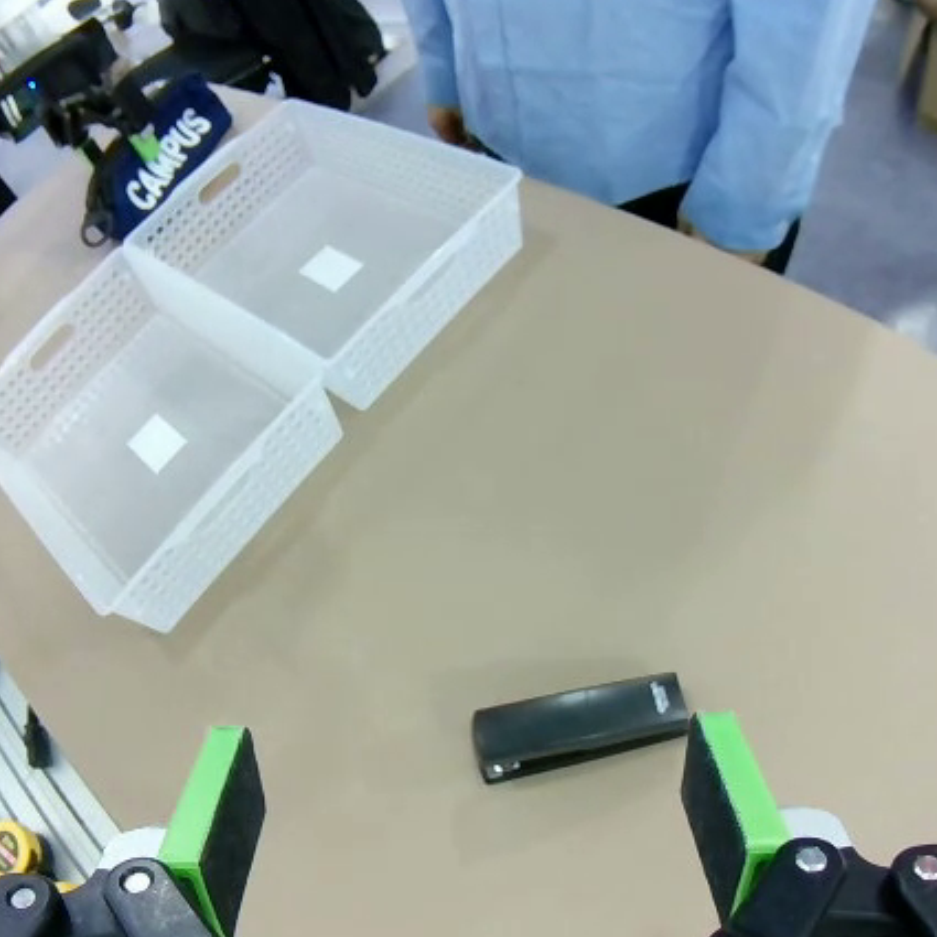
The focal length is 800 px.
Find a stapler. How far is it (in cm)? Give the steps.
Pixel: (580, 724)
Edges: (475, 749), (683, 699)
Span in the image = sqrt((683 - 475)**2 + (749 - 699)**2) = 214 px
Physical span ~ 11.3 cm
Depth = focal length * physical span / span in the image = 800 * 11.3 / 214 = 42.2 cm
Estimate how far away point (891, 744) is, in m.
0.391
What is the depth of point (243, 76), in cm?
199.7
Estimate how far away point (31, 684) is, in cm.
54.3
